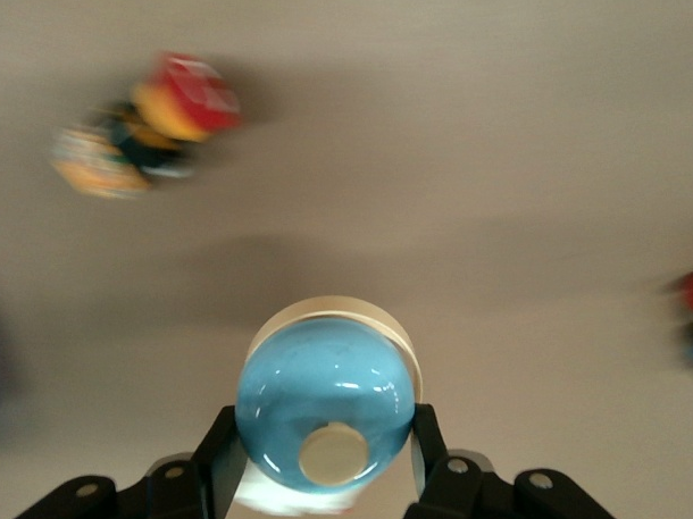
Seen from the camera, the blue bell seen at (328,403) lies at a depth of 0.12 m.
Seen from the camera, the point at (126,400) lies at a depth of 0.31 m.
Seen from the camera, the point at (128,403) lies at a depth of 0.31 m.
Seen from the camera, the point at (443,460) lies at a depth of 0.11 m.
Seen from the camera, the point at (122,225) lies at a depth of 0.25 m.
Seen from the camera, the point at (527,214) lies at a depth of 0.25 m.
